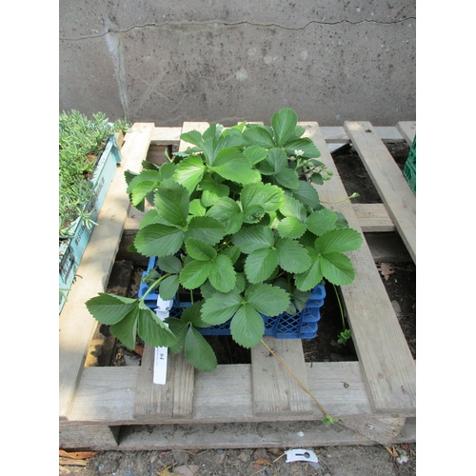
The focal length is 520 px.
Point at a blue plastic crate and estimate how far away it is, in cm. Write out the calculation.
Position in the image: (271, 324)
Edge pixels: (138, 295), (317, 322)
Apparent size = √((317 - 138)² + (322 - 295)²) = 181 px
Actual size ≈ 40.8 cm
Depth = focal length × actual size / apparent size = 520 × 40.8 / 181 = 117.2 cm
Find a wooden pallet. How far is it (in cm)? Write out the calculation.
Position in the image: (259, 382)
Edge pixels: (59, 416), (413, 259)
Apparent size = √((413 - 59)² + (416 - 259)²) = 387 px
Actual size ≈ 88.0 cm
Depth = focal length × actual size / apparent size = 520 × 88.0 / 387 = 118.2 cm
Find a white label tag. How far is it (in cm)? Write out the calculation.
Position in the image: (161, 350)
Edge pixels: (159, 384), (163, 300)
Apparent size = √((163 - 159)² + (384 - 300)²) = 84 px
Actual size ≈ 18.0 cm
Depth = focal length × actual size / apparent size = 520 × 18.0 / 84 = 111.4 cm
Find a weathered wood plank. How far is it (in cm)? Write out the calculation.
Position in the image: (221, 393)
Edge pixels: (75, 399), (412, 413)
Apparent size = √((412 - 75)² + (413 - 399)²) = 337 px
Actual size ≈ 73.1 cm
Depth = focal length × actual size / apparent size = 520 × 73.1 / 337 = 112.8 cm
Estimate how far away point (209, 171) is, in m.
1.155
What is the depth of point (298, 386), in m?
1.118
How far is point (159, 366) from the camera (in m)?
1.112
